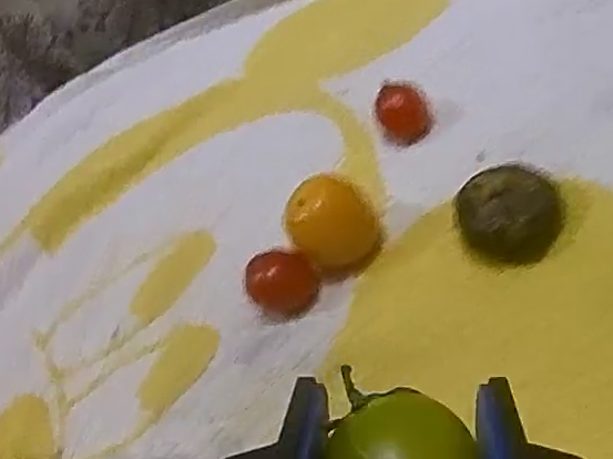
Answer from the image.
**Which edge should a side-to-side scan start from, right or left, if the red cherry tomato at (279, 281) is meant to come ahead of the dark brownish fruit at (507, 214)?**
left

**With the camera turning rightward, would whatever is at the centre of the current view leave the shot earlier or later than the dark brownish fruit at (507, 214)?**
earlier

